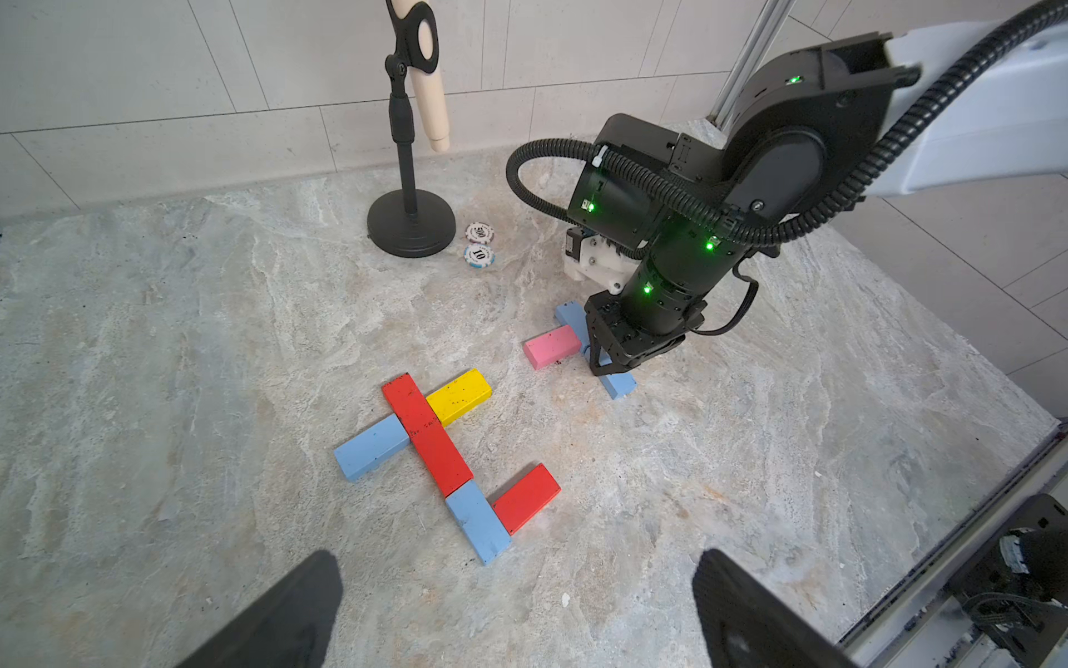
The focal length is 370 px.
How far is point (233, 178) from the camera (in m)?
0.521
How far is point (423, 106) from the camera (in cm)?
41.4
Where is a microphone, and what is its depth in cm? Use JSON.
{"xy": [428, 87], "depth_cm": 39.6}
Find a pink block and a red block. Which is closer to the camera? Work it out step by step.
Pink block: pixel (558, 344), depth ≈ 42.0 cm
Red block: pixel (446, 465), depth ≈ 33.5 cm
Depths: 33.5 < 42.0
Closer to the camera: red block
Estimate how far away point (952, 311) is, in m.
0.611
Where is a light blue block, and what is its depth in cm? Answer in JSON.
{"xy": [473, 511], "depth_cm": 31.8}
